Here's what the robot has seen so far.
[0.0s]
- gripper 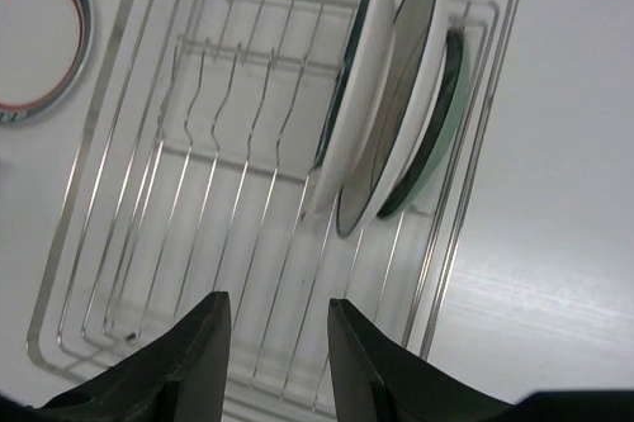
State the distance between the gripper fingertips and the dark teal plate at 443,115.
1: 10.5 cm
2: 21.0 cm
2
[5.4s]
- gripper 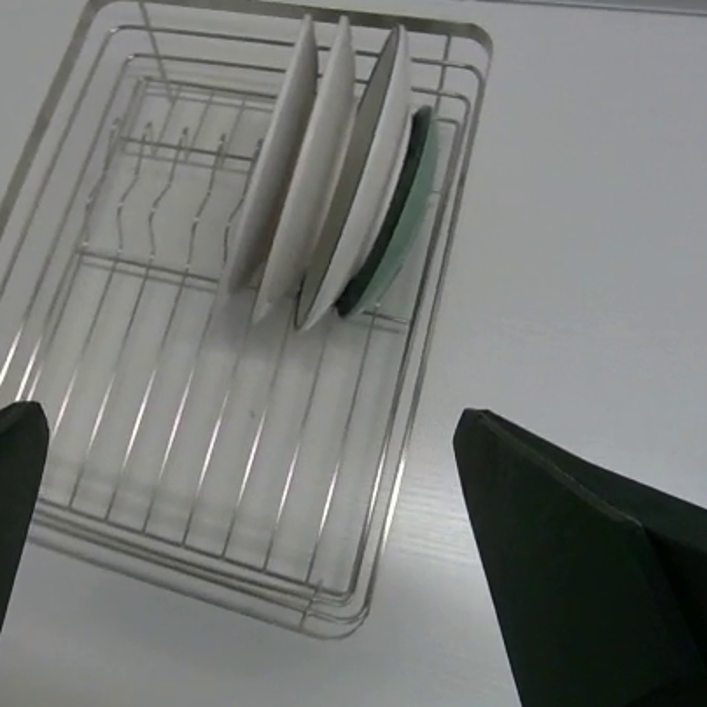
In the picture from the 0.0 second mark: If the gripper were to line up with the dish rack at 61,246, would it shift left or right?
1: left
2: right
1
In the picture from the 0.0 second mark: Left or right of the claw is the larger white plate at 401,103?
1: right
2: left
1
